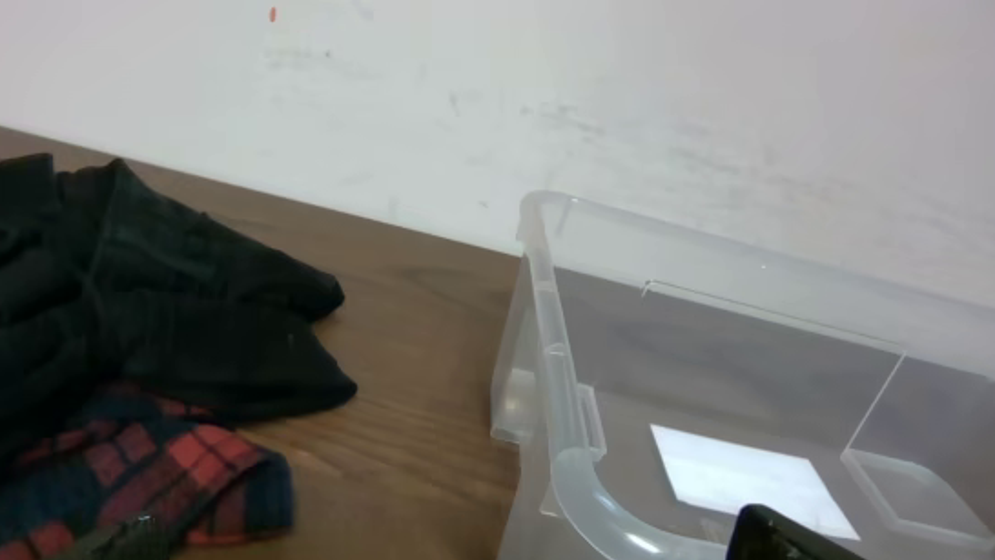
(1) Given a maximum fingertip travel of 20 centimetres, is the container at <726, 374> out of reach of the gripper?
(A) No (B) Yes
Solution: B
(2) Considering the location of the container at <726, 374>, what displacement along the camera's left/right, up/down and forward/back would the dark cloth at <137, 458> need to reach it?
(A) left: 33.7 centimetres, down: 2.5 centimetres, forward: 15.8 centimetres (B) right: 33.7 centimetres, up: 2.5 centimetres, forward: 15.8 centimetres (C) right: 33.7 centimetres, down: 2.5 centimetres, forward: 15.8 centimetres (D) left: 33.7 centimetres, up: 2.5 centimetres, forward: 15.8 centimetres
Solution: B
